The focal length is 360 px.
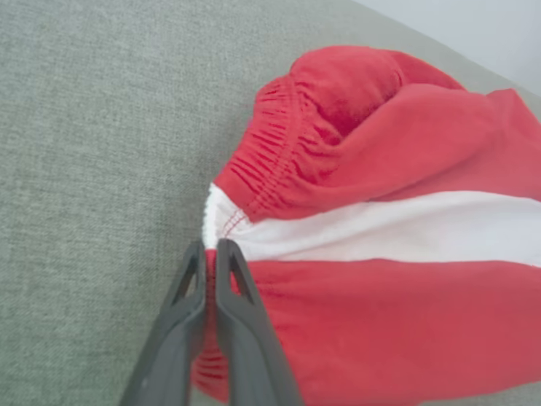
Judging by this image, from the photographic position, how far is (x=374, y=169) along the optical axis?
6.52 inches

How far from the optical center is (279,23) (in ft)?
0.863

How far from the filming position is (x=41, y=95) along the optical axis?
13.5cm

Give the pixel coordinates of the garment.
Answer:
(418, 256)

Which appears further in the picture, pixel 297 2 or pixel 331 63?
pixel 297 2

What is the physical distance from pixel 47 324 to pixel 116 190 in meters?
0.057

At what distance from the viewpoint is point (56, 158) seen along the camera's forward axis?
0.127 m

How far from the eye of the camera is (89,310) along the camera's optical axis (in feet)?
0.367

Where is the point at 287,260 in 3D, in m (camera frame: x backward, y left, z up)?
(-0.143, -0.006, -0.023)

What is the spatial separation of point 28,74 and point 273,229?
12.0 centimetres

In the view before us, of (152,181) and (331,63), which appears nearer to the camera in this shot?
(152,181)

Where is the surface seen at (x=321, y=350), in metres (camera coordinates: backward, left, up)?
(-0.136, -0.020, -0.057)

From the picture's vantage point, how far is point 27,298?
103mm

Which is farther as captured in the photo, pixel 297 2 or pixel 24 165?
pixel 297 2

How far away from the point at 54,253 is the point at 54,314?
22mm

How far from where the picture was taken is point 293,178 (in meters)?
0.140

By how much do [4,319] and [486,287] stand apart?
8.22 inches

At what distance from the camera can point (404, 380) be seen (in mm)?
151
